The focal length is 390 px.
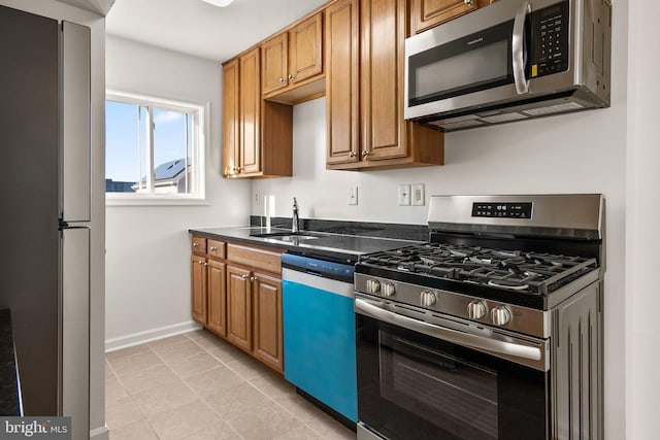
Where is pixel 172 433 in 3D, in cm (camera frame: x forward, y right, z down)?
(188, -77, 104)

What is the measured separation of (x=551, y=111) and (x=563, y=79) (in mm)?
315

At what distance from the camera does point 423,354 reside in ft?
4.59

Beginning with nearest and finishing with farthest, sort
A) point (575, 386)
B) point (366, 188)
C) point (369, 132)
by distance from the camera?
point (575, 386)
point (369, 132)
point (366, 188)

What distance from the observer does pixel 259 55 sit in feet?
9.91

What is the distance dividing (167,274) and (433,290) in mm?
2608

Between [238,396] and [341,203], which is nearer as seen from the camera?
[238,396]

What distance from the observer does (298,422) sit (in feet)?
6.42

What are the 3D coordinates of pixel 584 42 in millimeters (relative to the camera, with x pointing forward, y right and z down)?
(1347, 888, -619)

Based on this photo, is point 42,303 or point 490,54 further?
point 490,54

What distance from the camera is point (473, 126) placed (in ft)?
6.30

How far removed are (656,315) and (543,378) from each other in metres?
1.07

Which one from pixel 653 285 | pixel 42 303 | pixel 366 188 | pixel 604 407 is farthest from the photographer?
pixel 366 188

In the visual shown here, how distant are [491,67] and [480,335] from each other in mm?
1054

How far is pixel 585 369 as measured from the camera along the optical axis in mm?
1351

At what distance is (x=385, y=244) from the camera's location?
214cm

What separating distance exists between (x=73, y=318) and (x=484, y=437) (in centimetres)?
139

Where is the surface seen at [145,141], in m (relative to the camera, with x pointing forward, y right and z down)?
(3.21, -1.53, -0.65)

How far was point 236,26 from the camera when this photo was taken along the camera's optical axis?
9.03 feet

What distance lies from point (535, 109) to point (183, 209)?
9.08 ft

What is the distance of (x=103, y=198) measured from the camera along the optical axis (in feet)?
5.23

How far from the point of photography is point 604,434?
59.6 inches

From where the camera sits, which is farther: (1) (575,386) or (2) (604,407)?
(2) (604,407)
